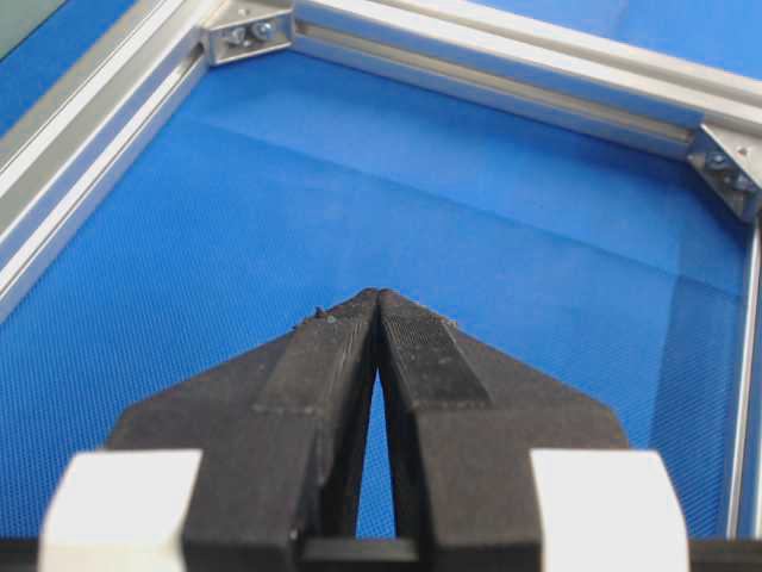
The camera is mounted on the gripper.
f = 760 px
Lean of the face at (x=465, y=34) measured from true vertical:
82°
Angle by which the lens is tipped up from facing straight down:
36°
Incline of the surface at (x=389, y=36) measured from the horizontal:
70°
